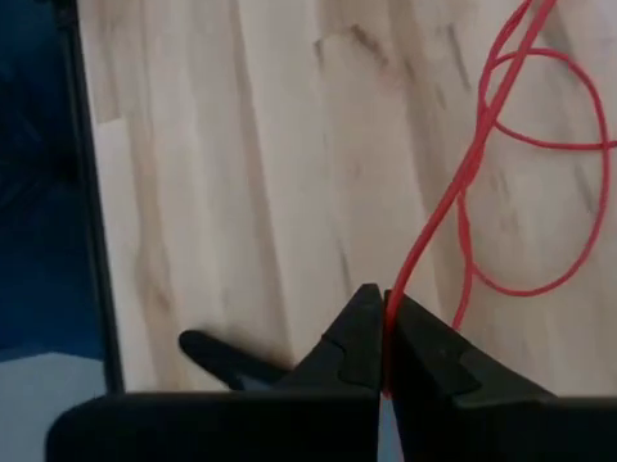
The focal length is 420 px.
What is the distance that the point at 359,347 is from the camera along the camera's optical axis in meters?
0.07

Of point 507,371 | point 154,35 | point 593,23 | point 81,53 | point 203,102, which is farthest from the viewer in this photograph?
point 81,53

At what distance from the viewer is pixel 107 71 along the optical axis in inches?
12.23

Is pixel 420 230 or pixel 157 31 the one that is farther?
pixel 157 31

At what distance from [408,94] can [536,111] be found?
6.0cm

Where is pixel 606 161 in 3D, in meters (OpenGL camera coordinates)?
(0.123, 0.029, -0.162)

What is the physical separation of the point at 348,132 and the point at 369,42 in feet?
0.15

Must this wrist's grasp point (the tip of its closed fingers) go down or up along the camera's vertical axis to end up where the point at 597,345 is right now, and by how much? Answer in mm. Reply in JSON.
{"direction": "down", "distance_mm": 29}

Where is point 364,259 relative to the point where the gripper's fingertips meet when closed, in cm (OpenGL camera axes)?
(0.9, 0.4, -10.6)

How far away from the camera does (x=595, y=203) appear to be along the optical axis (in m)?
0.16

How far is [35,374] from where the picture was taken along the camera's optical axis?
1370 mm

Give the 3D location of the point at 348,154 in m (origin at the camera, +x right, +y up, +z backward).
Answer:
(0.022, 0.040, -0.218)

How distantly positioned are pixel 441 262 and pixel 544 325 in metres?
0.05

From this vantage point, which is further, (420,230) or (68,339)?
(68,339)

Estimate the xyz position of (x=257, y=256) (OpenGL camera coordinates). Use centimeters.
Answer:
(-2.9, -1.5, -24.6)

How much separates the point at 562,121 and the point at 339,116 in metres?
0.11

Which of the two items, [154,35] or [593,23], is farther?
[154,35]

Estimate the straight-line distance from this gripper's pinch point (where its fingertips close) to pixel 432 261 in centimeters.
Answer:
9.8

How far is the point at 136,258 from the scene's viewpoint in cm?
29.5

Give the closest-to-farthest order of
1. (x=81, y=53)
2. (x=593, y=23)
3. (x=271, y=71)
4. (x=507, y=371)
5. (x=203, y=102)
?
(x=507, y=371) < (x=593, y=23) < (x=271, y=71) < (x=203, y=102) < (x=81, y=53)

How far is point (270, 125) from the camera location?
0.24m

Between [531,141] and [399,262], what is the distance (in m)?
0.08

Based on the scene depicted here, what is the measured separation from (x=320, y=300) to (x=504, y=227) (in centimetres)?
10.1

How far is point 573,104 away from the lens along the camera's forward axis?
0.17 metres

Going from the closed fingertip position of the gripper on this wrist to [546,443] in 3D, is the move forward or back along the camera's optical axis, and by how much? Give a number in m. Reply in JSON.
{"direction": "back", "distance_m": 0.072}

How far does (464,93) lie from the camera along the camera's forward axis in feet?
0.62

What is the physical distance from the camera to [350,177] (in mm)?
218
